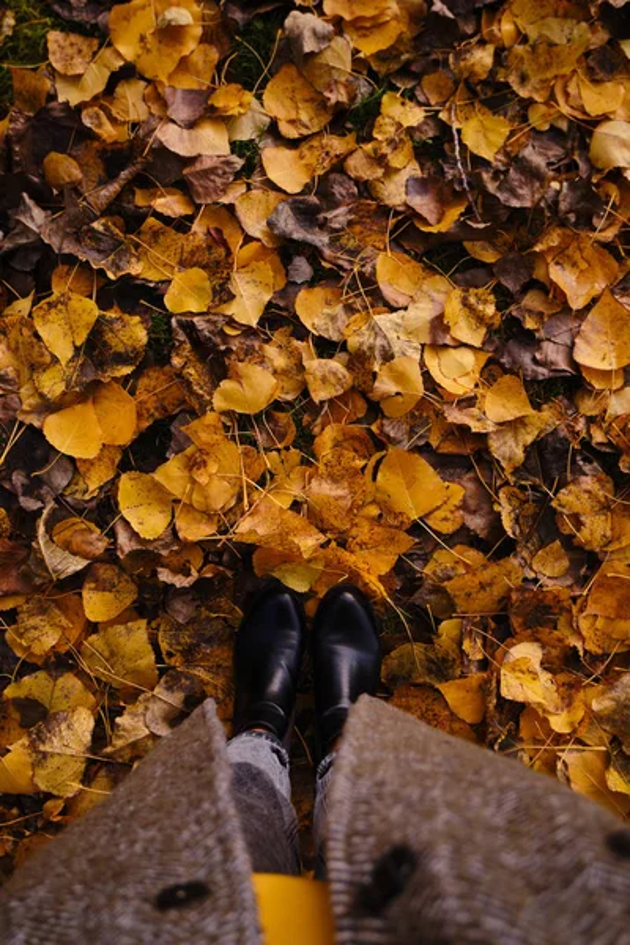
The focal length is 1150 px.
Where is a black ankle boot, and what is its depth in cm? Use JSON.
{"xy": [342, 659], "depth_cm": 131.3}
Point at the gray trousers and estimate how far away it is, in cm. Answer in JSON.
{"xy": [273, 804], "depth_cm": 115.8}
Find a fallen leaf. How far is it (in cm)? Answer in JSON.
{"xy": [122, 655], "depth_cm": 131.0}
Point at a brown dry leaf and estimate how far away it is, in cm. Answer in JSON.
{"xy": [306, 159], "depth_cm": 130.5}
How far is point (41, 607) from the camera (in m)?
1.310
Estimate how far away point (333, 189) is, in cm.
130.7
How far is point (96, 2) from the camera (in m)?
1.283
